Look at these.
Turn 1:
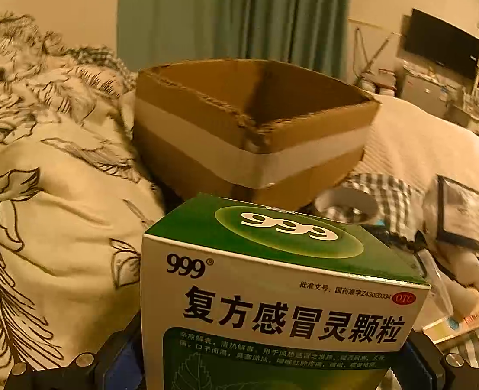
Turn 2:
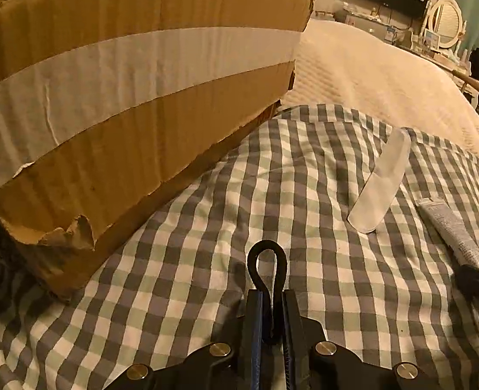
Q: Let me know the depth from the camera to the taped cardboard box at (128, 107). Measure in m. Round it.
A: 0.09 m
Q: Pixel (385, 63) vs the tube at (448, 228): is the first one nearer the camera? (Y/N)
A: N
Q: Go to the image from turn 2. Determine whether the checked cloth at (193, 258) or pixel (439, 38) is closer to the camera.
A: the checked cloth at (193, 258)
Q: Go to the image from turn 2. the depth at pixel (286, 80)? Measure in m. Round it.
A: 0.23 m
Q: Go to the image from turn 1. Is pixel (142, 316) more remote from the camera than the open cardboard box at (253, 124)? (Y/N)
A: N
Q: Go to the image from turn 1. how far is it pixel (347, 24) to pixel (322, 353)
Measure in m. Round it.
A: 2.49 m
